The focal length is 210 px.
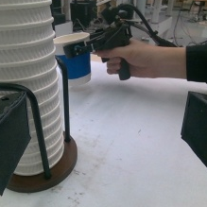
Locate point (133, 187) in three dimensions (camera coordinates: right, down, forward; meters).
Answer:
(0.034, 0.096, 0.237)

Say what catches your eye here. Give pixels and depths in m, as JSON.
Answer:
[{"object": "held cup", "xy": [79, 68], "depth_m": 0.397}]

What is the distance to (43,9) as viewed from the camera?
6.56 inches

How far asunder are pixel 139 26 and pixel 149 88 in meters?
0.135

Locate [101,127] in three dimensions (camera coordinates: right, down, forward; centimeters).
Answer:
(-0.4, 3.8, 33.3)

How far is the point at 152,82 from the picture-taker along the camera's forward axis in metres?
0.486

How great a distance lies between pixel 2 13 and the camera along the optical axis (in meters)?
0.146

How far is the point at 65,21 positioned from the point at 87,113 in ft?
9.239

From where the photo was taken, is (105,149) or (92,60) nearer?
(105,149)

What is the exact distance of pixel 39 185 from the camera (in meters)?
0.222

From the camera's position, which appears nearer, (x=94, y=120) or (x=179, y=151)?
(x=179, y=151)

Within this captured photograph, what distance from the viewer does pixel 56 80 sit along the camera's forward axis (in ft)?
0.672

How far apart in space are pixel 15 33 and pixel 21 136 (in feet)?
0.330

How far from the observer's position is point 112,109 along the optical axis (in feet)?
1.246

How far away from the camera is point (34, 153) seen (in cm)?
21.4

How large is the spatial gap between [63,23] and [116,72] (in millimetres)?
2583

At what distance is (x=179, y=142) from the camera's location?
1.009 feet

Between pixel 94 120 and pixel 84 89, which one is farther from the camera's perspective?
pixel 84 89
